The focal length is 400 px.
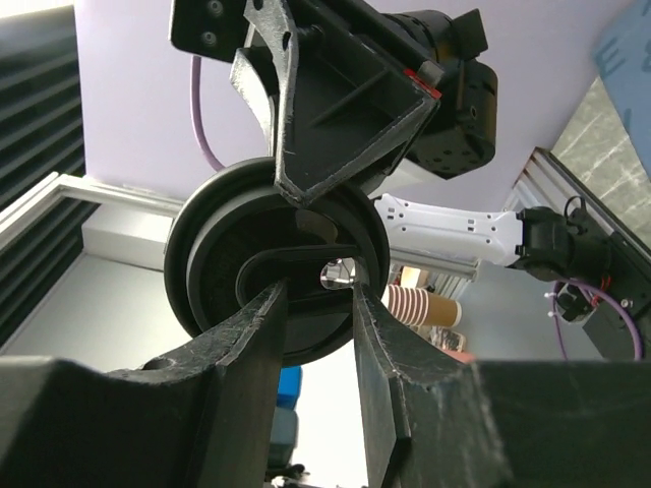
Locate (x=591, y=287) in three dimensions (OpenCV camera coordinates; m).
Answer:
(0.358, 0.063, 0.548)

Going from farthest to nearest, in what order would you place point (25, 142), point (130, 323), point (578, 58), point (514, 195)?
1. point (130, 323)
2. point (25, 142)
3. point (514, 195)
4. point (578, 58)

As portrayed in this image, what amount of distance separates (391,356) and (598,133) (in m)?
0.712

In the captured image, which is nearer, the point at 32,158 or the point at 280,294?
the point at 280,294

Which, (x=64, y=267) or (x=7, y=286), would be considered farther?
(x=64, y=267)

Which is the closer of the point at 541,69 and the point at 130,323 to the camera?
the point at 541,69

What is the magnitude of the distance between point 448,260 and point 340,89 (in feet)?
2.620

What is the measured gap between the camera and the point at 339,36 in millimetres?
176

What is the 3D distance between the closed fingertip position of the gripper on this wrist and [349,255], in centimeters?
1.7

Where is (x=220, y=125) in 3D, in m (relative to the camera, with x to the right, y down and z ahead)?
(-0.217, -0.223, 0.765)

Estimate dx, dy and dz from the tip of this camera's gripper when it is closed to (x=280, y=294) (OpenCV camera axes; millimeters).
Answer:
(-13, -1, -14)

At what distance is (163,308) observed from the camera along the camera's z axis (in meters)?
2.945

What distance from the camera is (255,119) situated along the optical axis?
75.9cm

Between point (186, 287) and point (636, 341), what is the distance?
54.3cm

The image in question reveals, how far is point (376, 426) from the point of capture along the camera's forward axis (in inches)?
3.13

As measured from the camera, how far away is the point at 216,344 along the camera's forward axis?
8.7cm

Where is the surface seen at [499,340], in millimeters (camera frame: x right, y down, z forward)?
(322, 190, 767)

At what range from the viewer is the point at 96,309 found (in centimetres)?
284.9

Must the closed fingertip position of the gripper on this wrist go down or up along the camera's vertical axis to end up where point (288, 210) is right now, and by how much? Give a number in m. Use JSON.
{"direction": "up", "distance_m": 0.030}

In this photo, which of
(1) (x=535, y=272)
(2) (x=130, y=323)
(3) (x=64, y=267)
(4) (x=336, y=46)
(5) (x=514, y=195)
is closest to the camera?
(4) (x=336, y=46)

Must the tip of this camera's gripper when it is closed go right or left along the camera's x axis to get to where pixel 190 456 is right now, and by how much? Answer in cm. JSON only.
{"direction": "left", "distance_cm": 1.7}

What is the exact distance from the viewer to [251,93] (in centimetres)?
20.4

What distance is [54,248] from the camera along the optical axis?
2.859 meters

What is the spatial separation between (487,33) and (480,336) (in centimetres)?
58.1

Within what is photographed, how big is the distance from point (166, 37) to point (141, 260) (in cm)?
286.0

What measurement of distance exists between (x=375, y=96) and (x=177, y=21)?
12.8 centimetres

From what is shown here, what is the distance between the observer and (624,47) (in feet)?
1.974
